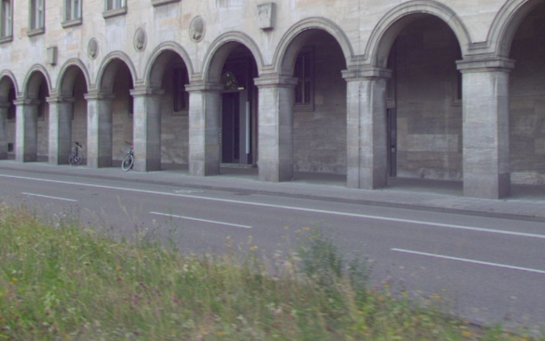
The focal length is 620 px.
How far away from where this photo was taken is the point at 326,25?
17949 mm

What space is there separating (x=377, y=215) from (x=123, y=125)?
70.3 ft

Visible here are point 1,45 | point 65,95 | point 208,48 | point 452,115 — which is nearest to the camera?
point 452,115

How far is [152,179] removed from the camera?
22.6 m

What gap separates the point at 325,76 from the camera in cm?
2255

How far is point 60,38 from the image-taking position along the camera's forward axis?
96.3 ft

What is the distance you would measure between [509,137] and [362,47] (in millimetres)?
4695

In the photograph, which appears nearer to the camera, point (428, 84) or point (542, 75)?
point (542, 75)

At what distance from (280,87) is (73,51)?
43.7 feet

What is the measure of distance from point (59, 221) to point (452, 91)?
12481 mm

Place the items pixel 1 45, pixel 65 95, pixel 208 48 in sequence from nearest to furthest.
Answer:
pixel 208 48 → pixel 65 95 → pixel 1 45

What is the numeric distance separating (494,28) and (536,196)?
13.8 feet

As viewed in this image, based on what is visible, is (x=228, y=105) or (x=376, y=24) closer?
(x=376, y=24)

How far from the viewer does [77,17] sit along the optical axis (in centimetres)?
2928

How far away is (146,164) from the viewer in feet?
81.4

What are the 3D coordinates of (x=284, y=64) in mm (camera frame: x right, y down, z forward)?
(385, -3275, 19566)

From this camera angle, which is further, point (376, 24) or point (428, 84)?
point (428, 84)

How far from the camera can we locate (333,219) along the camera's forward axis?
41.2ft

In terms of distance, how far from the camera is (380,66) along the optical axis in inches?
675

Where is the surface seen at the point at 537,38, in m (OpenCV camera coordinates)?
(7.48, -3.61, 17.02)

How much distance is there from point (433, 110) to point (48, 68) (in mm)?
19575

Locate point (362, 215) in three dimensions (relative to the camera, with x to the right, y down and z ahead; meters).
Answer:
(1.91, 0.91, 13.27)

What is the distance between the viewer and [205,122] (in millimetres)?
22133
